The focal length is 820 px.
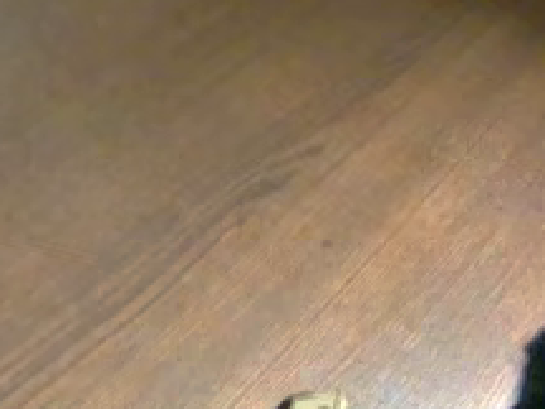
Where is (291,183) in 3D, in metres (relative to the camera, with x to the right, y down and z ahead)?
(0.010, -0.014, 0.571)

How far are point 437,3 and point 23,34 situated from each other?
1.239 feet

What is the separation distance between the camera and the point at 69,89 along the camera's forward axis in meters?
0.555

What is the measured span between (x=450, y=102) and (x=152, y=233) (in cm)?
29.3

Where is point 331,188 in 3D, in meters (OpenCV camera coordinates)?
(0.037, -0.011, 0.582)

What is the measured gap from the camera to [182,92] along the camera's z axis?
23.24 inches

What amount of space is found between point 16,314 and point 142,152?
0.152 metres

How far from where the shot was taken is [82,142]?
529 millimetres

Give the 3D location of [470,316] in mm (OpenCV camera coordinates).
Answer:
(120, 71, 552)

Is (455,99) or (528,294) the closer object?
(528,294)

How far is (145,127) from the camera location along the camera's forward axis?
55.7cm

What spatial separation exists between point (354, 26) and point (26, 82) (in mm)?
290

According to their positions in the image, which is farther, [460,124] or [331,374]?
[460,124]

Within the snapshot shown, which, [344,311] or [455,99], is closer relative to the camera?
[344,311]

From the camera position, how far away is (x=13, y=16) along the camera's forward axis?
58.1 cm

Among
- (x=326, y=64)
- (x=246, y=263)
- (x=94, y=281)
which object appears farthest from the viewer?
(x=326, y=64)

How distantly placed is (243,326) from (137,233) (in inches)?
3.37

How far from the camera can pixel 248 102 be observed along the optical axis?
607 mm

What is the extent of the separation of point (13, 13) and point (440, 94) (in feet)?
1.110

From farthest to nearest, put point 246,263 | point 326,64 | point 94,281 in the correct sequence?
point 326,64 > point 246,263 > point 94,281

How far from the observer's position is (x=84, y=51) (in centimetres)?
58.3

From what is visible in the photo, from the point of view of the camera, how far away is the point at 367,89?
660 mm

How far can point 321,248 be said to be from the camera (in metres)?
0.544
